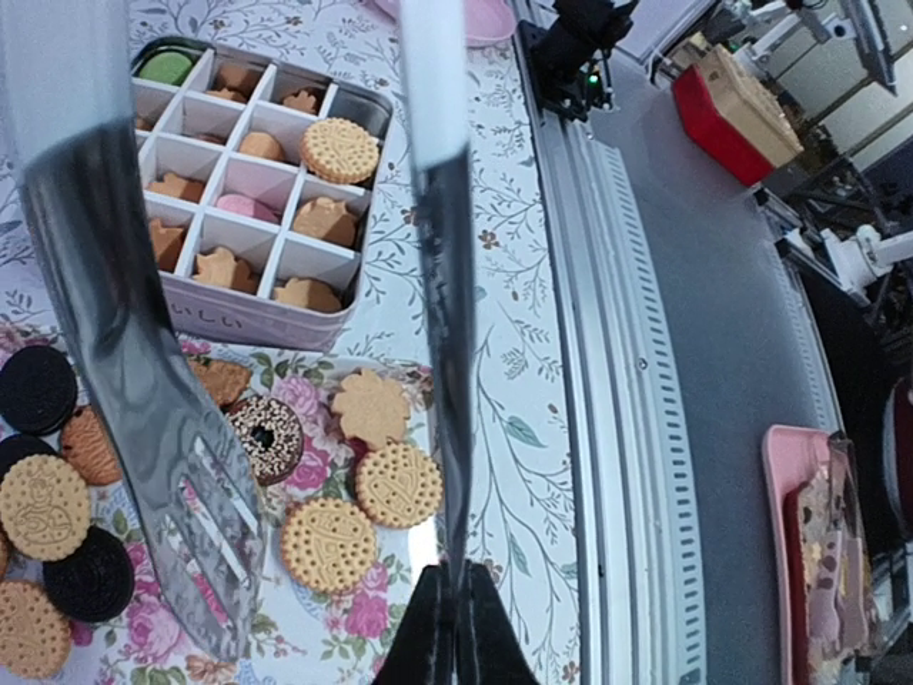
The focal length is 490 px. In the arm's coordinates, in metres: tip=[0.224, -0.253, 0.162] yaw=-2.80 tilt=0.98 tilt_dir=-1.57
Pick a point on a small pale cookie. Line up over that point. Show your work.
Small pale cookie: at (328, 543)
Spot straight below the gripper: (319, 563)
Gap right in the image ≈ 0.004 m
Gap up in the image ≈ 0.011 m
Image right, in the arm's axes = (cos(yaw), sin(yaw)) = (cos(-2.80), sin(-2.80)) = (-0.942, -0.335)
Image up, in the arm's axes = (-sin(yaw), cos(yaw)) = (0.335, -0.942)
Move = gap right · image right + gap up · image up = 0.004 · (-0.942, -0.335) + 0.011 · (0.335, -0.942) = (0.000, -0.012) m
New position = tip + move = (0.224, -0.253) + (0.000, -0.012) = (0.224, -0.265) m
Distance to move = √(0.000² + (-0.012)²) = 0.012 m
Lined up before moving (within 0.02 m)? 0.012 < 0.02, so yes
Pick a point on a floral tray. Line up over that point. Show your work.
Floral tray: at (311, 638)
Spot straight below the gripper: (319, 563)
Gap right in the image ≈ -0.001 m
Gap up in the image ≈ -0.040 m
Image right, in the arm's axes = (cos(yaw), sin(yaw)) = (cos(-2.80), sin(-2.80)) = (-0.942, -0.335)
Image up, in the arm's axes = (-sin(yaw), cos(yaw)) = (0.335, -0.942)
Move = gap right · image right + gap up · image up = -0.001 · (-0.942, -0.335) + (-0.040) · (0.335, -0.942) = (-0.012, 0.038) m
New position = tip + move = (0.224, -0.253) + (-0.012, 0.038) = (0.212, -0.215) m
Distance to move = √((-0.012)² + 0.038²) = 0.040 m
Lined up before moving (within 0.02 m)? 0.040 ≥ 0.02, so no
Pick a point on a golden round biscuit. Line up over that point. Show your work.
Golden round biscuit: at (397, 478)
Spot straight below the gripper: (319, 563)
Gap right in the image ≈ 0.038 m
Gap up in the image ≈ 0.048 m
Image right, in the arm's axes = (cos(yaw), sin(yaw)) = (cos(-2.80), sin(-2.80)) = (-0.942, -0.335)
Image up, in the arm's axes = (-sin(yaw), cos(yaw)) = (0.335, -0.942)
Move = gap right · image right + gap up · image up = 0.038 · (-0.942, -0.335) + 0.048 · (0.335, -0.942) = (-0.020, -0.058) m
New position = tip + move = (0.224, -0.253) + (-0.020, -0.058) = (0.204, -0.311) m
Distance to move = √((-0.020)² + (-0.058)²) = 0.061 m
Lined up before moving (within 0.02 m)? 0.061 ≥ 0.02, so no
